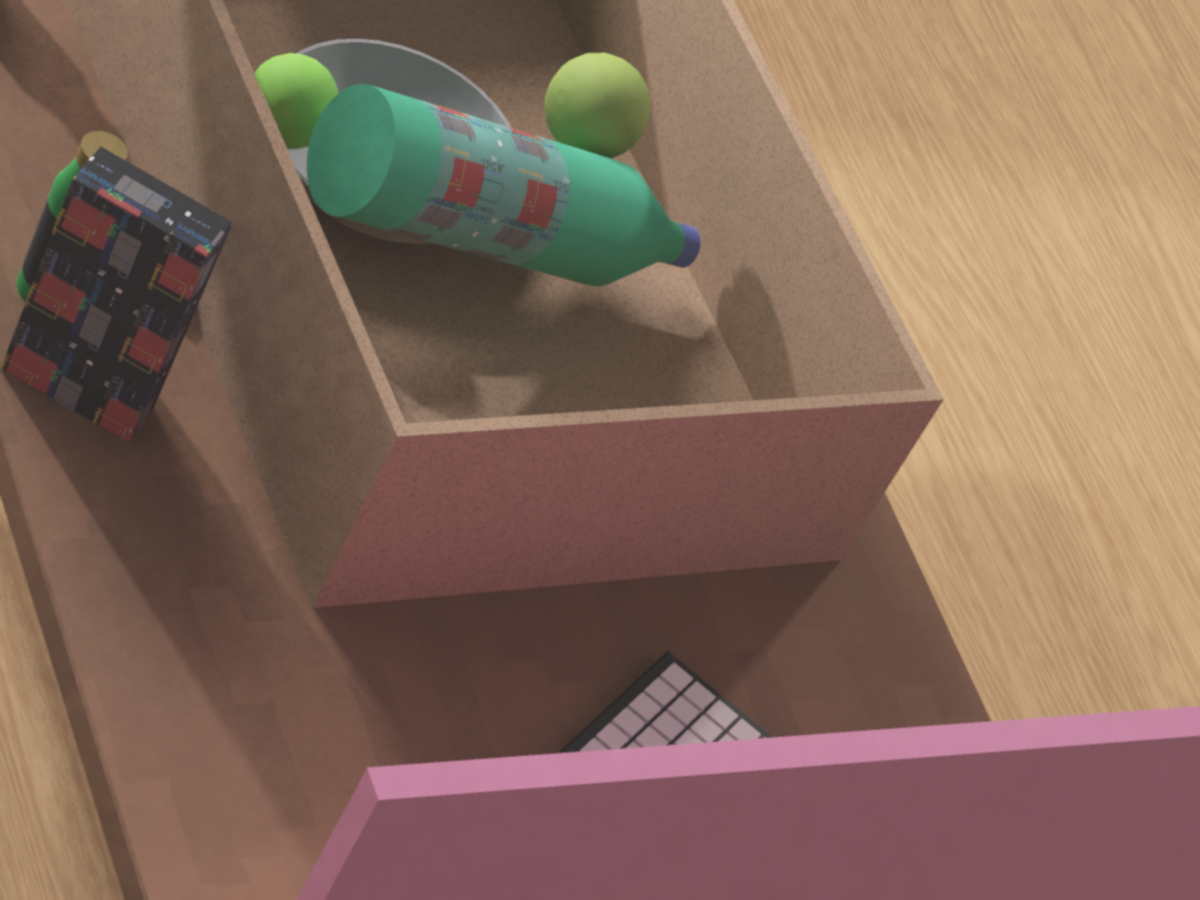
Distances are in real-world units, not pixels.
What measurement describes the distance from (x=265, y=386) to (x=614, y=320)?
32.4 cm

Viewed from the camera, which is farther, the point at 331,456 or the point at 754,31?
the point at 754,31

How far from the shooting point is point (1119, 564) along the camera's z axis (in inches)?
151.63

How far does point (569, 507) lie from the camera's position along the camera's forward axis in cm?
254.3

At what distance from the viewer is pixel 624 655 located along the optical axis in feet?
8.512

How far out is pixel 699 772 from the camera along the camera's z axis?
6.932 feet

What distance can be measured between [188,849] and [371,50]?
0.693m

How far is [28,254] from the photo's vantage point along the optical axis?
2.592 m

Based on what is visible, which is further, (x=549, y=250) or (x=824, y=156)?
(x=824, y=156)

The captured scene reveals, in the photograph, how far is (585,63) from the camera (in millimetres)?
2743

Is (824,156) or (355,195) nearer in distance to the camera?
(355,195)

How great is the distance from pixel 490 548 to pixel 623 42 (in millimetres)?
522

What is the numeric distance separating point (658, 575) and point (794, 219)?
0.271 m

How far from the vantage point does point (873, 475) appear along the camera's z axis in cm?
265.0

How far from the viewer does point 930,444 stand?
386.6cm

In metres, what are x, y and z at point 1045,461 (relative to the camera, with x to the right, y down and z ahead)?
(0.435, 0.011, 3.909)

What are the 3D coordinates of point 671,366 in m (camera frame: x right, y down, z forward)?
(0.050, -0.058, 2.783)
